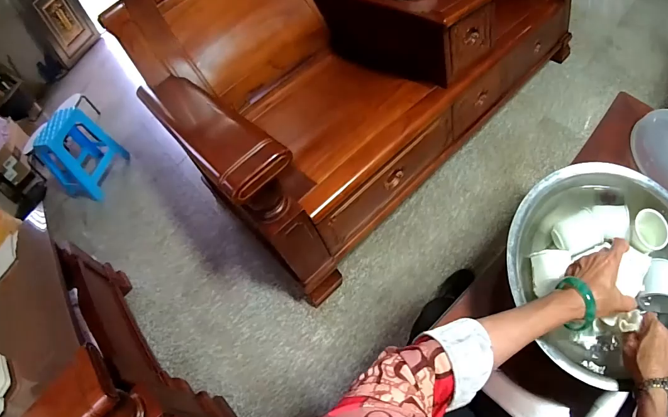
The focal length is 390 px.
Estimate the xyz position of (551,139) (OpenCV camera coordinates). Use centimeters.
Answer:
(82.3, -27.0, 129.2)

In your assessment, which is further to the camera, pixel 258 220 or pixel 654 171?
pixel 258 220

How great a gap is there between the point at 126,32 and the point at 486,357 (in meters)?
1.220

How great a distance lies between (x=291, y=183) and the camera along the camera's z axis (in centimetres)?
103.7

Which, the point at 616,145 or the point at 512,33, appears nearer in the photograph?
the point at 616,145

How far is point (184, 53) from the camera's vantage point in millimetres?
1095

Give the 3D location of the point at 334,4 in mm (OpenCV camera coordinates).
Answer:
(0, -745, 1278)

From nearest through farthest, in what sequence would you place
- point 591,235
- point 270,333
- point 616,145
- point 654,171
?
point 591,235
point 654,171
point 616,145
point 270,333

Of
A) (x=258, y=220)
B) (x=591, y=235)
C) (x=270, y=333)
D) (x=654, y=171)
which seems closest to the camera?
(x=591, y=235)

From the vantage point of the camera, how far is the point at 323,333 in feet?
3.723

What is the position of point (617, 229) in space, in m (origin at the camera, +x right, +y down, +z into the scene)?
(0.437, 0.028, 0.480)

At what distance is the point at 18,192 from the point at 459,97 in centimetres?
267.2

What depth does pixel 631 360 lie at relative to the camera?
1.094 ft

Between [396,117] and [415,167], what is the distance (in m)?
0.173

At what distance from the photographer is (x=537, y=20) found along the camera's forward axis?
1.234 m

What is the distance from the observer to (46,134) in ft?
5.100

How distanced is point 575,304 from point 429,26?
1.134 m

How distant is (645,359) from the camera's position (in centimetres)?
31.5

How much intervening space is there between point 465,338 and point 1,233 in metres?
1.836

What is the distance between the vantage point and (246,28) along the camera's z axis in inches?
45.73

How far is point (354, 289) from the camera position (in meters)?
1.197

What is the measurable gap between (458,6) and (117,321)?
4.355ft

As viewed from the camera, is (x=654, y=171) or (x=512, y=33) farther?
(x=512, y=33)
